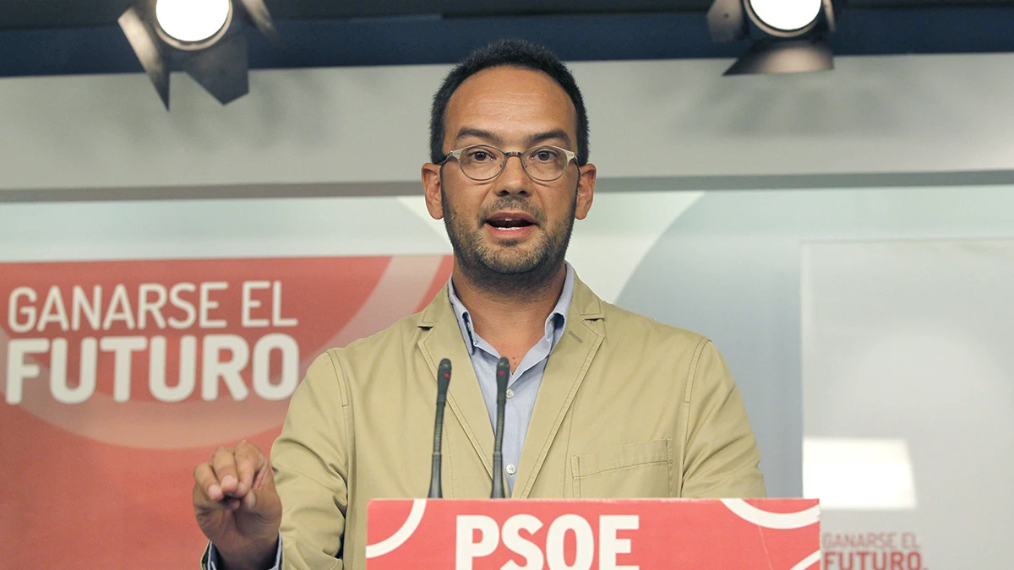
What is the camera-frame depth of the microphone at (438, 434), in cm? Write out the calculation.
Edge pixels: (445, 358), (434, 498)
Physical size across the view ≈ 12.4 cm
Apparent size = √((445 - 434)² + (498 - 358)²) = 140 px
Focal length ≈ 3450 px
Depth = focal length · physical size / apparent size = 3450 · 12.4 / 140 = 305.6 cm
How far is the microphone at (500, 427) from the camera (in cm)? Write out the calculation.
Edge pixels: (501, 357), (498, 498)
Physical size across the view ≈ 12.5 cm
Apparent size = √((501 - 498)² + (498 - 357)²) = 141 px
Depth = focal length · physical size / apparent size = 3450 · 12.5 / 141 = 305.9 cm
